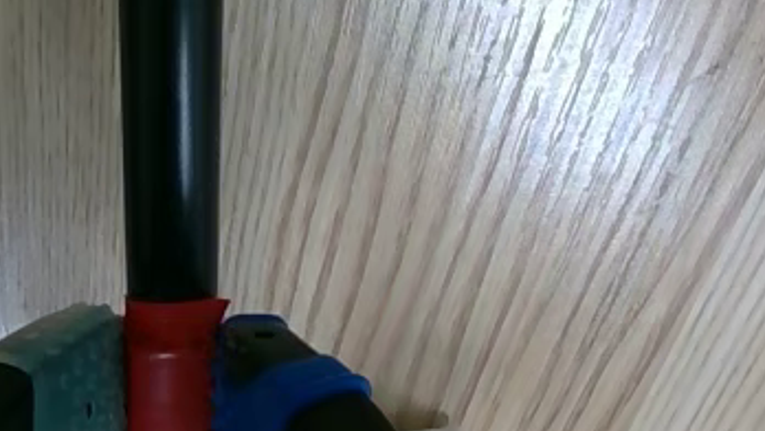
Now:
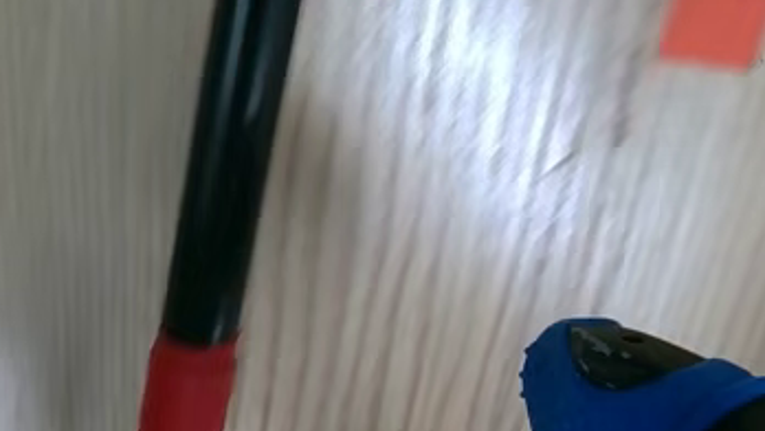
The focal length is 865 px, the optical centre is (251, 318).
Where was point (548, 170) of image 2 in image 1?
[699, 74]
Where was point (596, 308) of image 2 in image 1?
[716, 236]
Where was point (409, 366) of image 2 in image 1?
[510, 277]
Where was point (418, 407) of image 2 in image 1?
[511, 323]
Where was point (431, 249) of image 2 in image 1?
[556, 152]
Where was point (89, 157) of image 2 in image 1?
hidden
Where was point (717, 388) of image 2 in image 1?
on the gripper
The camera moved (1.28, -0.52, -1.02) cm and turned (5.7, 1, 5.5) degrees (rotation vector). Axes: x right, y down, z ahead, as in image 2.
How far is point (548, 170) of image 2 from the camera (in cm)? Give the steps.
Match in image 1: (699, 74)
Lens distortion: small
Corrected for the turn = (699, 74) rotated by (-5.7, -1, -5.5) degrees = (649, 127)
Shift in x = 649 - 548 = 101 px
Pixels from centre = 649 - 251 = 398 px
Depth = (focal length * move right - pixels from centre * move ahead) / shift = (865 * 1.28 - 398 * (-1.02)) / 101 = (1107.2 - (-405.96)) / 101 = 1513.16 / 101 = 15.0 cm
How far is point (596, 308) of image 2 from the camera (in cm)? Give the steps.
Match in image 1: (716, 236)
Lens distortion: small
Corrected for the turn = (716, 236) rotated by (-5.7, -1, -5.5) degrees = (688, 280)
Shift in x = 688 - 596 = 92 px
Pixels from centre = 688 - 251 = 437 px
Depth = (focal length * move right - pixels from centre * move ahead) / shift = (865 * 1.28 - 437 * (-1.02)) / 92 = (1107.2 - (-445.74)) / 92 = 1552.94 / 92 = 16.9 cm
